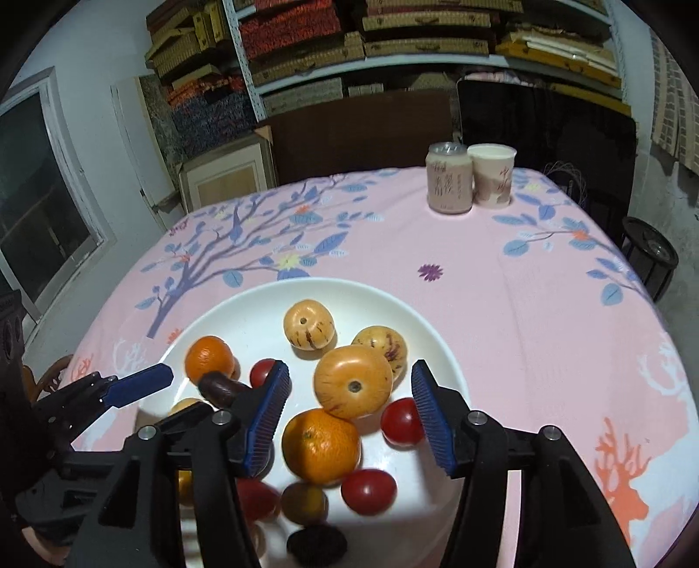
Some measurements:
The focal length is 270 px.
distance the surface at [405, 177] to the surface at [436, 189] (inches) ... 5.5
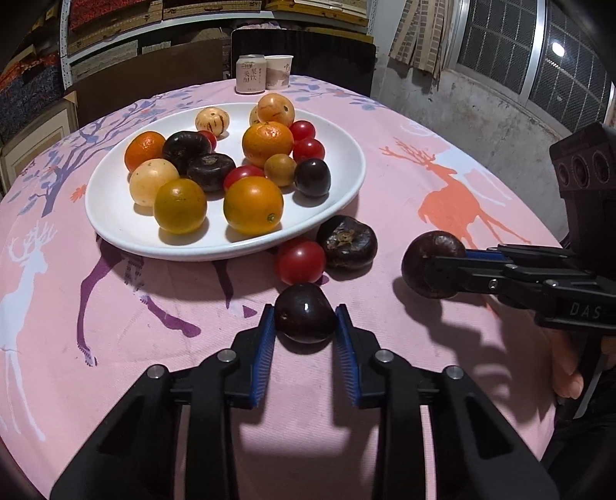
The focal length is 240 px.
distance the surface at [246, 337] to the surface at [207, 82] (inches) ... 54.5
